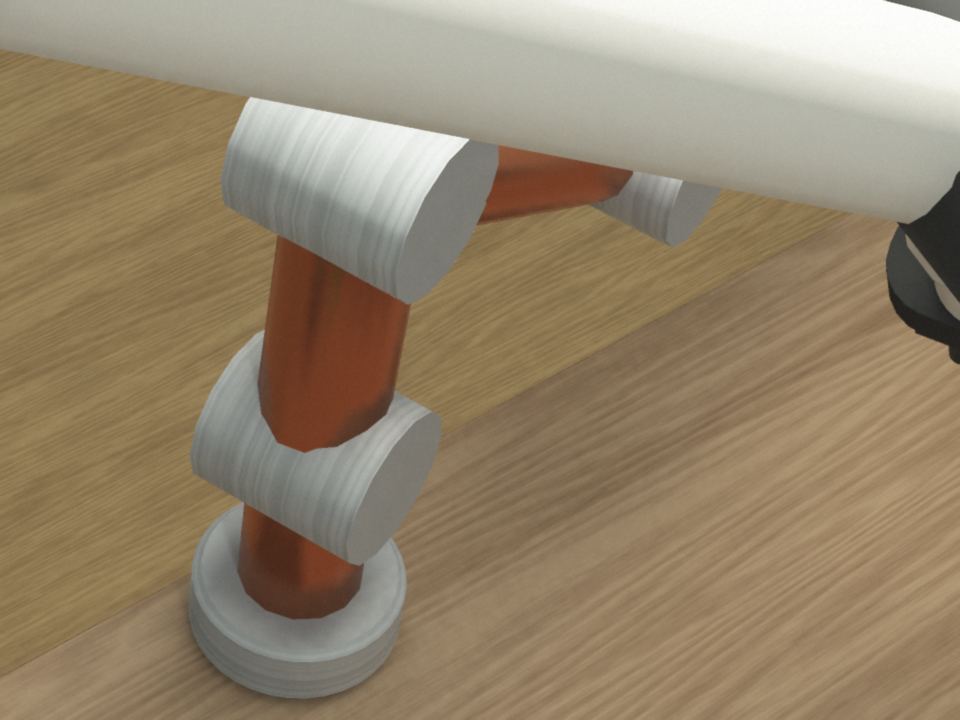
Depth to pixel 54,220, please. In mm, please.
2307
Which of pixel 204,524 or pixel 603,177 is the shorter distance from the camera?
pixel 603,177
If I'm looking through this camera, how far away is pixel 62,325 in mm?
2226
